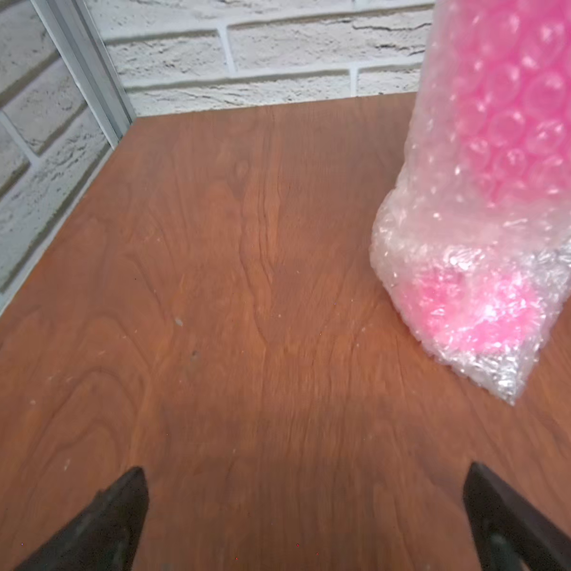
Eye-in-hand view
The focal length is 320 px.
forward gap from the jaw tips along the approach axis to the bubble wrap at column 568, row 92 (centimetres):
3.0
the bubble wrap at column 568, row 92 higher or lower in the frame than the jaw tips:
higher
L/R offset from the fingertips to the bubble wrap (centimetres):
6.4 to the right
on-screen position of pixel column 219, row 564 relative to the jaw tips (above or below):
below
